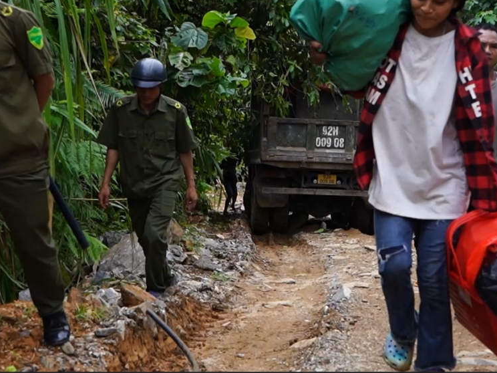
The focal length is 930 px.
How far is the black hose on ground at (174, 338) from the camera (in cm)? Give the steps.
Endpoints: (149, 309), (199, 371)
Real size ≈ 42.2 cm
Size in pixels = sqrt((199 - 149)^2 + (371 - 309)^2) = 80 px
Depth = focal length * real size / size in pixels = 930 * 42.2 / 80 = 490.6 cm
